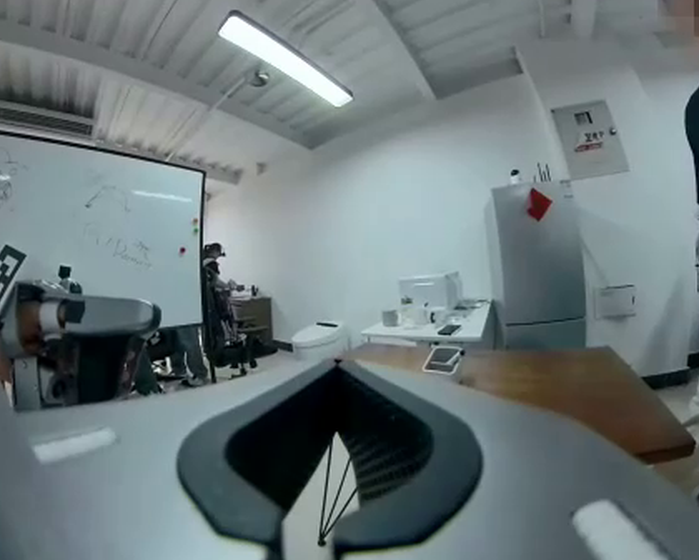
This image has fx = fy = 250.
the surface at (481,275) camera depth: 7 ft
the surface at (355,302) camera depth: 9 ft
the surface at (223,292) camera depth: 6 ft
